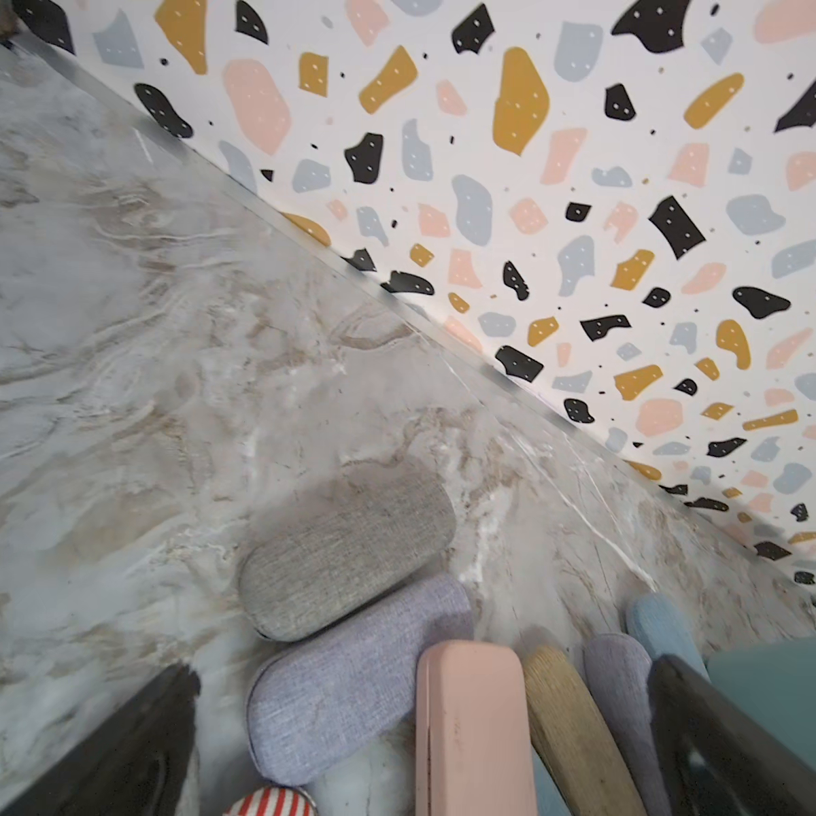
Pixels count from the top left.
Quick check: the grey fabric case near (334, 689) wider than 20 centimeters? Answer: nope
